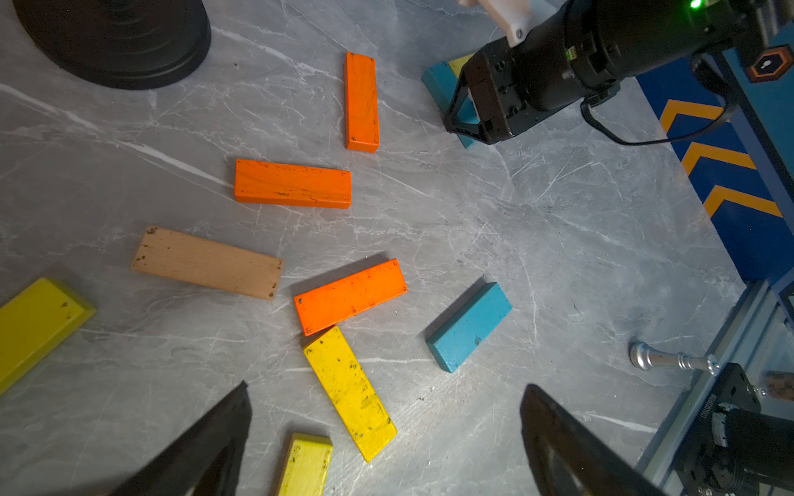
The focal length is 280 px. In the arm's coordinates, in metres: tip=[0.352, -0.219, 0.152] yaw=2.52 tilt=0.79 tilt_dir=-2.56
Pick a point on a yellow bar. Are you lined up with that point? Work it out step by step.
Yellow bar: at (329, 354)
Going straight down, the gripper lands at: (332, 358)
Gap right in the picture ~ -0.003 m
Gap up in the picture ~ 0.003 m
Picture right, in the arm's axes = (cos(yaw), sin(yaw)) = (cos(2.52), sin(2.52)) = (-0.813, 0.582)
Picture up, in the arm's axes = (-sin(yaw), cos(yaw)) = (-0.582, -0.813)
Move = gap right * picture right + gap up * picture up = -0.003 * (-0.813, 0.582) + 0.003 * (-0.582, -0.813) = (0.001, -0.004) m
Goal = tip + move = (0.352, -0.219) + (0.001, -0.004) = (0.353, -0.223) m
Length of the move = sqrt(0.001**2 + (-0.004)**2) = 0.004 m
Lined up (within 0.02 m)? 0.004 < 0.02, so yes
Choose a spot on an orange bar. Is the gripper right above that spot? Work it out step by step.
Orange bar: at (348, 296)
Going straight down, the gripper lands at: (332, 358)
Gap right in the picture ~ 0.010 m
Gap up in the picture ~ 0.043 m
Picture right, in the arm's axes = (cos(yaw), sin(yaw)) = (cos(2.52), sin(2.52)) = (-0.813, 0.582)
Picture up, in the arm's axes = (-sin(yaw), cos(yaw)) = (-0.582, -0.813)
Move = gap right * picture right + gap up * picture up = 0.010 * (-0.813, 0.582) + 0.043 * (-0.582, -0.813) = (-0.033, -0.029) m
Goal = tip + move = (0.352, -0.219) + (-0.033, -0.029) = (0.319, -0.248) m
Length of the move = sqrt((-0.033)**2 + (-0.029)**2) = 0.044 m
Lined up (within 0.02 m)? 0.044 >= 0.02, so no
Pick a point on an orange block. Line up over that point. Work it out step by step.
Orange block: at (269, 183)
Going straight down, the gripper lands at: (332, 358)
Gap right in the picture ~ -0.057 m
Gap up in the picture ~ 0.122 m
Picture right, in the arm's axes = (cos(yaw), sin(yaw)) = (cos(2.52), sin(2.52)) = (-0.813, 0.582)
Picture up, in the arm's axes = (-sin(yaw), cos(yaw)) = (-0.582, -0.813)
Move = gap right * picture right + gap up * picture up = -0.057 * (-0.813, 0.582) + 0.122 * (-0.582, -0.813) = (-0.025, -0.132) m
Goal = tip + move = (0.352, -0.219) + (-0.025, -0.132) = (0.327, -0.351) m
Length of the move = sqrt((-0.025)**2 + (-0.132)**2) = 0.134 m
Already lined up (within 0.02 m)? 0.134 >= 0.02, so no
